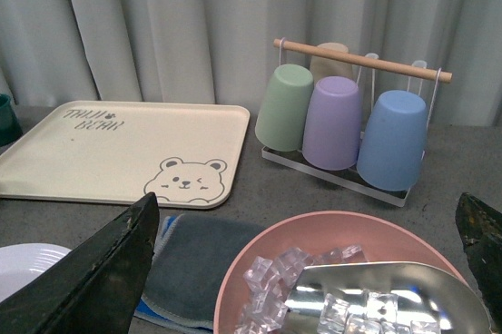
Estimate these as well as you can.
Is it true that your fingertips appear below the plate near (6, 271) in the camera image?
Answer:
no
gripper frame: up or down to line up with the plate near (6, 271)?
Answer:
down
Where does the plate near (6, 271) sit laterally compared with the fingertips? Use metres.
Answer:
0.292 m left
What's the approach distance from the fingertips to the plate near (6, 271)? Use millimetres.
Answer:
approx. 174 mm
